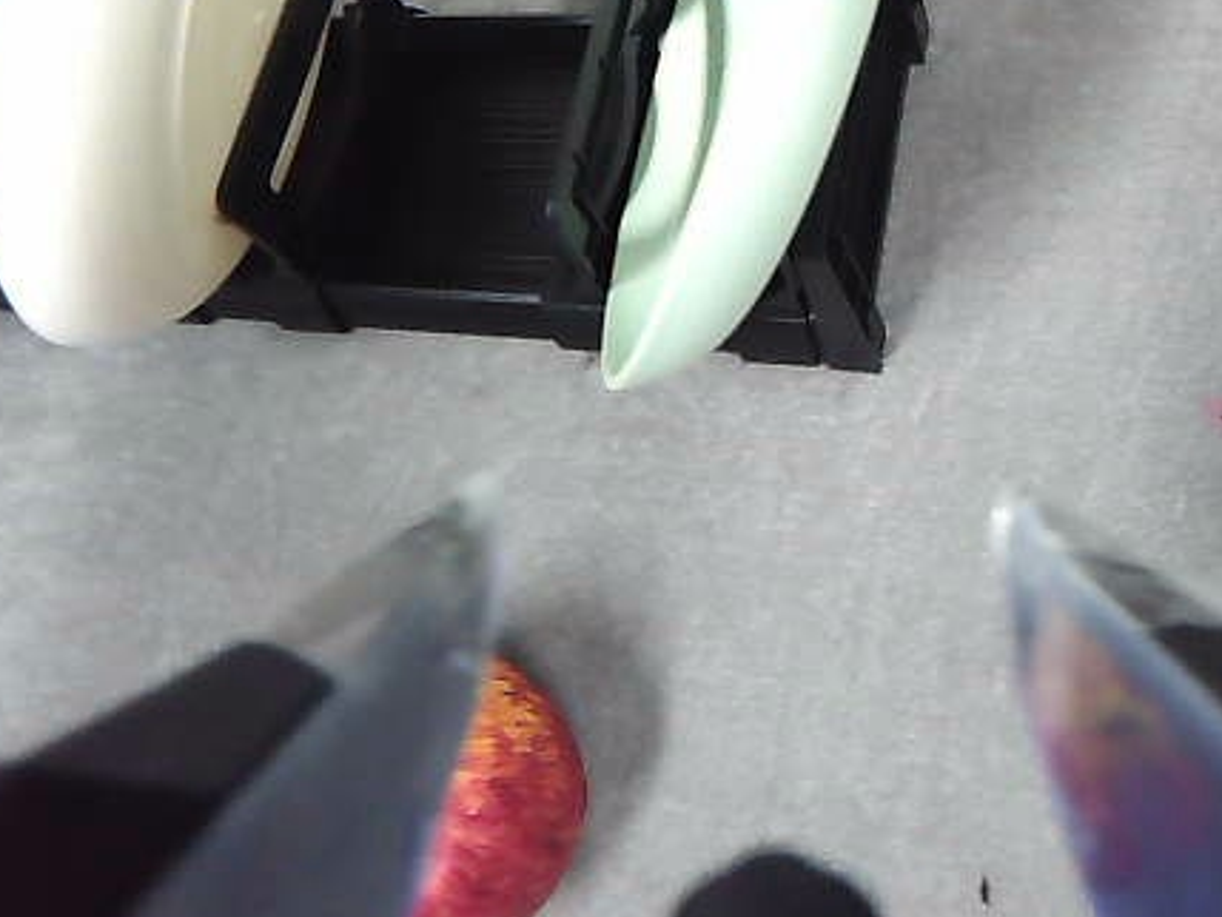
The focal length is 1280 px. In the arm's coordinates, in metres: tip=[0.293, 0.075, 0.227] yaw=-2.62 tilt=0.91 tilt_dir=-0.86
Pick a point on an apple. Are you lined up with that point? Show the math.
Apple: at (514, 813)
Where the gripper would land if lowered straight down: (947, 808)
Gap right in the picture ≈ -0.092 m
Gap up in the picture ≈ -0.006 m
Picture right, in the arm's axes = (cos(yaw), sin(yaw)) = (cos(-2.62), sin(-2.62)) = (-0.867, -0.498)
Picture up, in the arm's axes = (-sin(yaw), cos(yaw)) = (0.498, -0.867)
Move = gap right · picture right + gap up · picture up = -0.092 · (-0.867, -0.498) + (-0.006) · (0.498, -0.867) = (0.077, 0.051) m
Goal = tip + move = (0.293, 0.075) + (0.077, 0.051) = (0.370, 0.126) m
Length of the move = √(0.077² + 0.051²) = 0.092 m
Lined up (within 0.02 m)? 0.092 ≥ 0.02, so no
